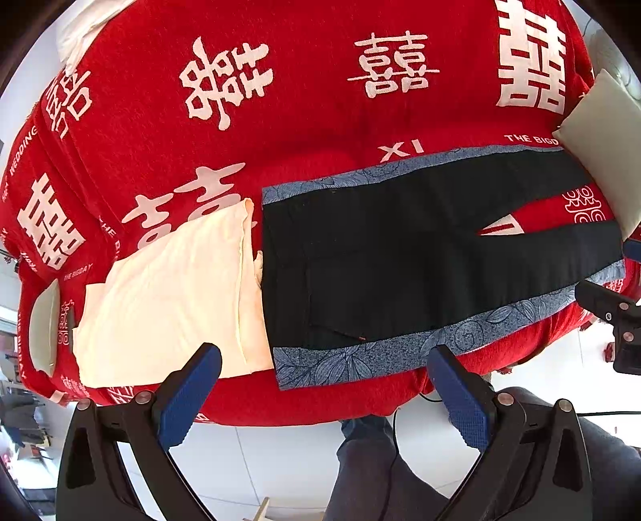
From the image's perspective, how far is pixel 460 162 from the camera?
412mm

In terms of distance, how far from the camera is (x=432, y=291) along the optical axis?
0.330m

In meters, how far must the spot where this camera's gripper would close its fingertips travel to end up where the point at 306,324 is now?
0.215

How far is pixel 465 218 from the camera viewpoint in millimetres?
359

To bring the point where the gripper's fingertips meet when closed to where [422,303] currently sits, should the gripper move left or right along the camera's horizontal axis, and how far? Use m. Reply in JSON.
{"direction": "right", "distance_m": 0.141}

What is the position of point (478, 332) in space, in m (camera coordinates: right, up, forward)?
(0.229, -0.086, 0.305)

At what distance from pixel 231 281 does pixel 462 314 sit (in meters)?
0.369

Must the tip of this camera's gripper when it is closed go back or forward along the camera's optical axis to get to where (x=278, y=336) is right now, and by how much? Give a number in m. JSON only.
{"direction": "forward", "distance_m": 0.210}

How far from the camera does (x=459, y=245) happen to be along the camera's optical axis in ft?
1.121

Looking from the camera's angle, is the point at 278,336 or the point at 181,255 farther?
the point at 181,255

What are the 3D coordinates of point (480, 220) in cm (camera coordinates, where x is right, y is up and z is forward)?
(26.7, 9.1, 35.1)

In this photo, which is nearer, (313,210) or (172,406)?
(172,406)

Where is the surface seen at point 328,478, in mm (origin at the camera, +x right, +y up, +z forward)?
(20, -721, 647)

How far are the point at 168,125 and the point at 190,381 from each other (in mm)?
537

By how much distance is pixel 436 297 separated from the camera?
1.070 feet

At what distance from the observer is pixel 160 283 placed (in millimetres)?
432

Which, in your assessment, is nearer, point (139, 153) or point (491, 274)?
point (491, 274)

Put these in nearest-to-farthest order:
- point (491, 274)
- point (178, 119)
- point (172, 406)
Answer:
point (172, 406) → point (491, 274) → point (178, 119)

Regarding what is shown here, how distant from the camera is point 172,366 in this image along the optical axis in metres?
0.363

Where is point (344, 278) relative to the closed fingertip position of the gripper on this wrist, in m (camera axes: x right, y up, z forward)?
(0.031, 0.028, 0.230)

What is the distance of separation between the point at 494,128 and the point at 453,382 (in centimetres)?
67.1

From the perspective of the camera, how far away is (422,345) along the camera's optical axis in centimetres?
31.5

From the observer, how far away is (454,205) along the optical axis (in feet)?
1.226

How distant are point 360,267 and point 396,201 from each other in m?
0.142

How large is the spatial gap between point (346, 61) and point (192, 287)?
1.730 ft

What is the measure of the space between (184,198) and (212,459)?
3.162ft

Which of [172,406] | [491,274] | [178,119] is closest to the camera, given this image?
[172,406]
